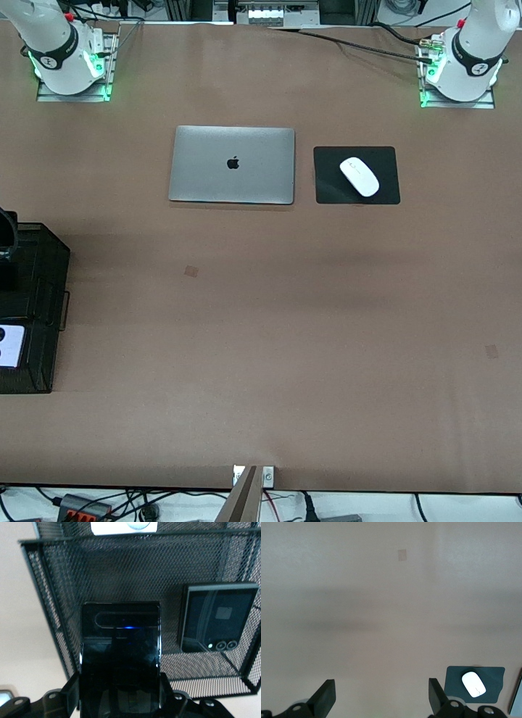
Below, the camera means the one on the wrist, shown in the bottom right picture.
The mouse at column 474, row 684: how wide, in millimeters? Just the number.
57
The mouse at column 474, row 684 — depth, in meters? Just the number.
0.543
